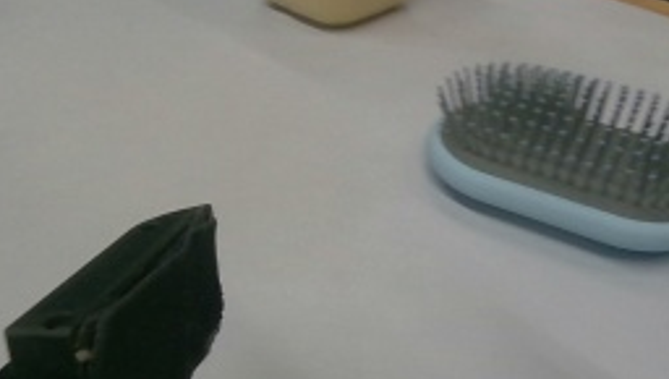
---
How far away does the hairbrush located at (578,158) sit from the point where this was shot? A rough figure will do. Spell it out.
Twenty centimetres.
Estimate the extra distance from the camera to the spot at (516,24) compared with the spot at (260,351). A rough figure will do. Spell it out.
Twenty centimetres.
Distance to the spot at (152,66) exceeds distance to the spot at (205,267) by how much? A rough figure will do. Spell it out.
Twenty-four centimetres.
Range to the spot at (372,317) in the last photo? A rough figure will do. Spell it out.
Eighteen centimetres.
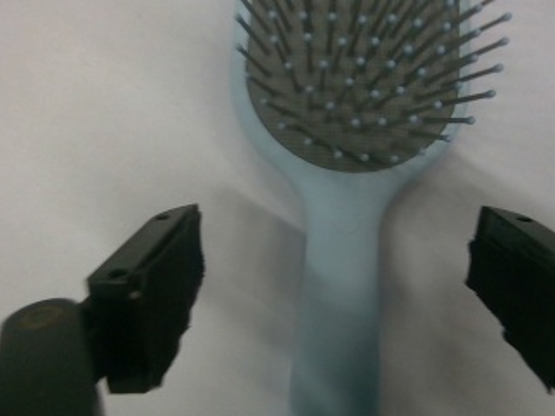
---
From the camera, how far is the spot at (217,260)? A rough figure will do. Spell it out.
Twelve centimetres.
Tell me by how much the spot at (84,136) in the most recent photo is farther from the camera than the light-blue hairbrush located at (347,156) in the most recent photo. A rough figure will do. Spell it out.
Four centimetres.
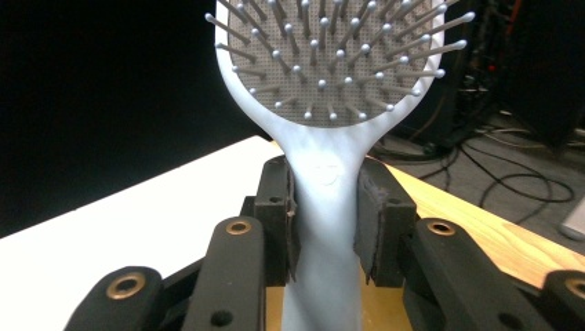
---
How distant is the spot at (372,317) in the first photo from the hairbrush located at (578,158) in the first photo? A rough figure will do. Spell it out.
Ten centimetres.
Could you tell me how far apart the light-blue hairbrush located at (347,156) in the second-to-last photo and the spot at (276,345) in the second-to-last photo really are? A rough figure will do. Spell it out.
Seven centimetres.
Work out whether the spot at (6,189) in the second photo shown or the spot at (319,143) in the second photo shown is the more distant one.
The spot at (6,189) in the second photo shown.
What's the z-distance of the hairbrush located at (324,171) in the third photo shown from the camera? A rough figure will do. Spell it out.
Nine centimetres.
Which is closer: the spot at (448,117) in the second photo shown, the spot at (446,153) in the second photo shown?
The spot at (448,117) in the second photo shown.
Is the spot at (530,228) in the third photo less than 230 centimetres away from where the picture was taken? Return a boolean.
True
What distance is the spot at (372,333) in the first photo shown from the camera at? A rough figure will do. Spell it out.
Eighteen centimetres.
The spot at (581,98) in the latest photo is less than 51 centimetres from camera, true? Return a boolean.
False
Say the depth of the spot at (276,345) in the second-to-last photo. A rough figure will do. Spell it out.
Twelve centimetres.
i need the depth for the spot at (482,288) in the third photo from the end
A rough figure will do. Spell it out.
Nineteen centimetres.
